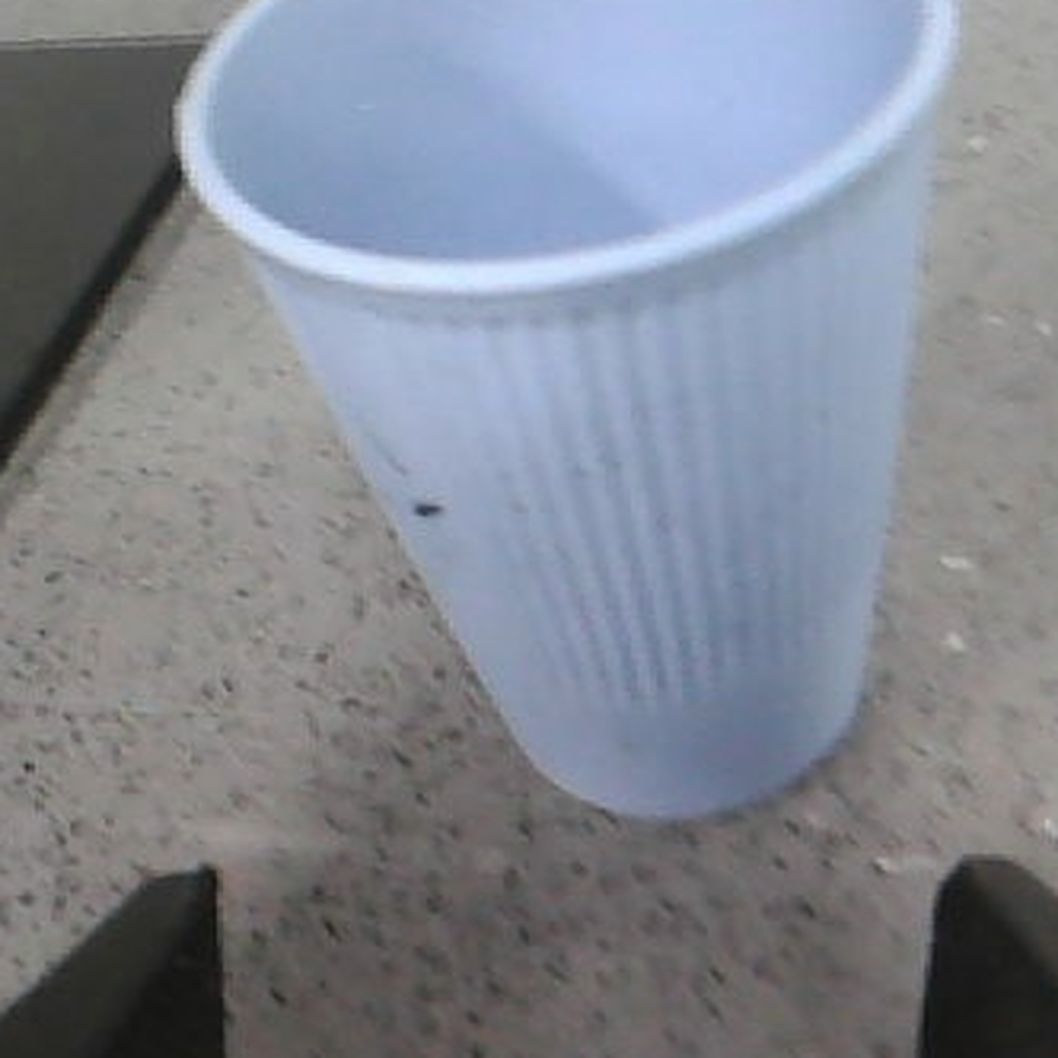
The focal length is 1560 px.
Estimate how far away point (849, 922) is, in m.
0.21
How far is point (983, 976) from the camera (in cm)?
10.3
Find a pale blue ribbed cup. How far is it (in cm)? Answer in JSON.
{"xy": [568, 151], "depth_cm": 21.4}
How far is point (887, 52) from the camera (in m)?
0.17
